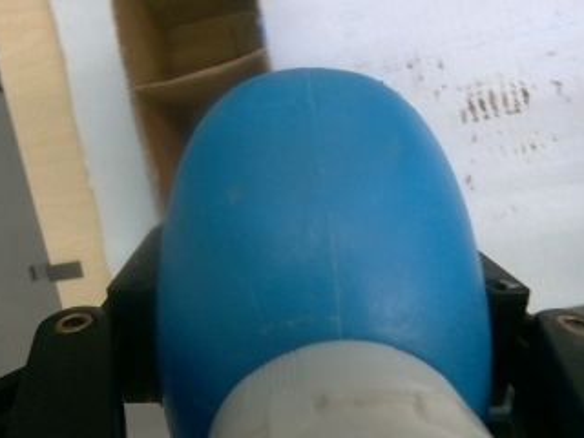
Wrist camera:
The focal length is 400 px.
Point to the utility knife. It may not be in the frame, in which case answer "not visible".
not visible
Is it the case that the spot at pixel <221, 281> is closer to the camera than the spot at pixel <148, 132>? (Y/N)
Y
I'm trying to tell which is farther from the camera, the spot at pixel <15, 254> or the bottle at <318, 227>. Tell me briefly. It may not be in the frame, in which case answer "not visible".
The farther one is the spot at pixel <15, 254>.
